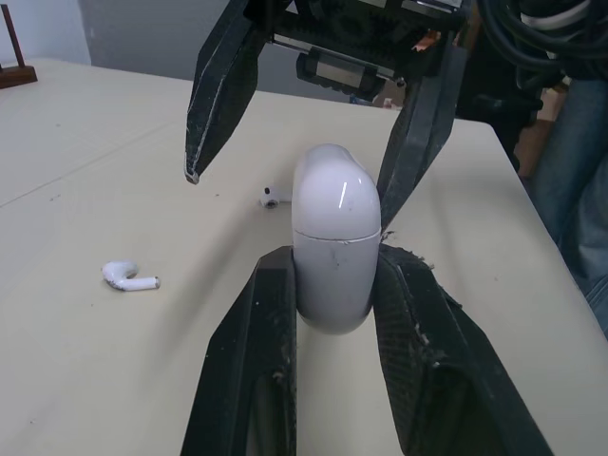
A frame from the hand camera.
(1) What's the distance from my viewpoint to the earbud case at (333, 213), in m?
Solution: 0.078
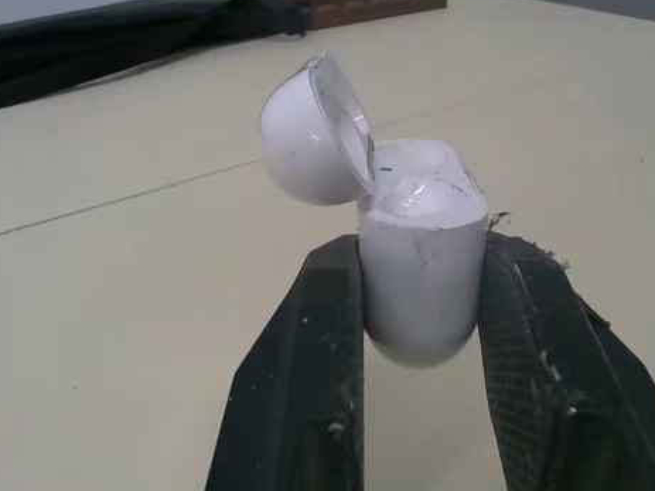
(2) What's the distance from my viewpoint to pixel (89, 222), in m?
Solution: 0.278
